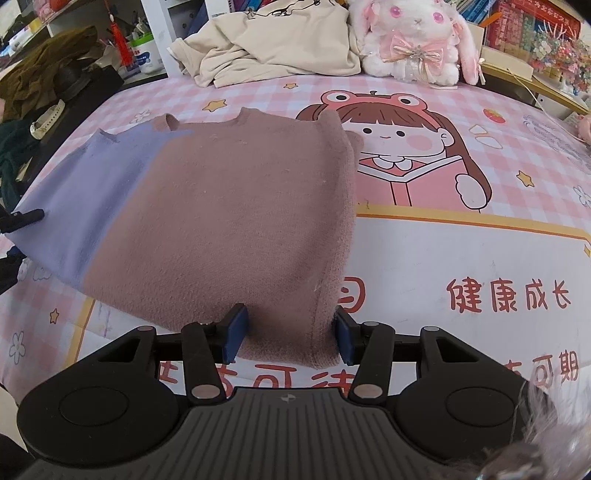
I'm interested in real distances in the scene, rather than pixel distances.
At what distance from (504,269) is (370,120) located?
0.206 meters

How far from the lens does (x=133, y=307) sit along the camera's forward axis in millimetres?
151

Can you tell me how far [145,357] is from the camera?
0.219ft

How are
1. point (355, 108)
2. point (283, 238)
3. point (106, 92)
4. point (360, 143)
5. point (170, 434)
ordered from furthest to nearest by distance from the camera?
point (106, 92) → point (355, 108) → point (360, 143) → point (283, 238) → point (170, 434)

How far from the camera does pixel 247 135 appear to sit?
0.223 m

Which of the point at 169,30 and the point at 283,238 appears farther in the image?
the point at 169,30

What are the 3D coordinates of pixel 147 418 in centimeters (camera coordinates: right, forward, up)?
(-2.9, 4.4, -3.6)

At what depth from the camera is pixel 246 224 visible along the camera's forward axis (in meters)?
0.169

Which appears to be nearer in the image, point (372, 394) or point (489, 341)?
point (372, 394)

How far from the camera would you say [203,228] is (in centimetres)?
17.2

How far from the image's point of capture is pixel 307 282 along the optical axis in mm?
140

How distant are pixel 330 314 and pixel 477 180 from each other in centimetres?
20.6

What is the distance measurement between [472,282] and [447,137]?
0.175 metres

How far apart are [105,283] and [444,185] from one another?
11.05 inches

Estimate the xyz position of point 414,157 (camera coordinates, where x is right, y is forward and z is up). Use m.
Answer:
(0.123, 0.233, 0.084)

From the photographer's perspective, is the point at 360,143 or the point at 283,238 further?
the point at 360,143

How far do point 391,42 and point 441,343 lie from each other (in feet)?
1.286

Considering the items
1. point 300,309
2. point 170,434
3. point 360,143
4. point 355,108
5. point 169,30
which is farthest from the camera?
point 169,30

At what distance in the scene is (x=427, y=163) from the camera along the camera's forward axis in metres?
0.228

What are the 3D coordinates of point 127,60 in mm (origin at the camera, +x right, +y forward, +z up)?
(-350, 434, 412)

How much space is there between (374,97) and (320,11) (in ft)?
0.618

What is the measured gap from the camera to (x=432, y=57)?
0.280 meters

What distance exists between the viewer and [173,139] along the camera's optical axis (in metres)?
0.232
